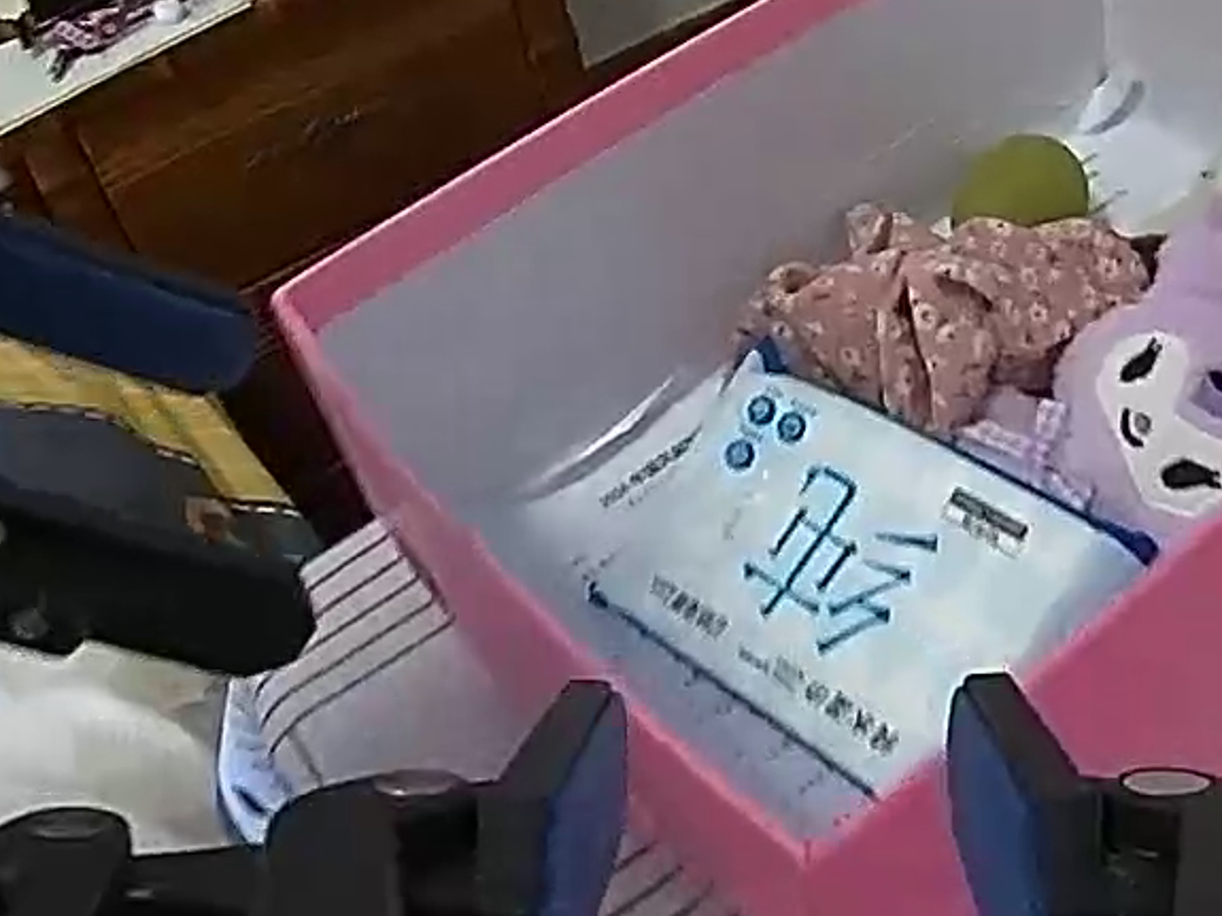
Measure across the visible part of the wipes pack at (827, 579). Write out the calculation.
Physical size ~ 7.8 cm
Opposite edges: (740, 701), (928, 441)
Size in pixels = sqrt((928 - 740)**2 + (701 - 441)**2) = 321 px
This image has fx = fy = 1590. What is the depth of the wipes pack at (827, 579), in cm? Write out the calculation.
Depth = focal length * physical size / size in pixels = 1590 * 7.8 / 321 = 38.6 cm
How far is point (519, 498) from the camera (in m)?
0.445
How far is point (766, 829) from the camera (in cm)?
23.9
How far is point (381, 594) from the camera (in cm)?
44.1
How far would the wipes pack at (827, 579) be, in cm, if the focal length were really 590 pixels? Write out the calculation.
Depth = focal length * physical size / size in pixels = 590 * 7.8 / 321 = 14.3 cm
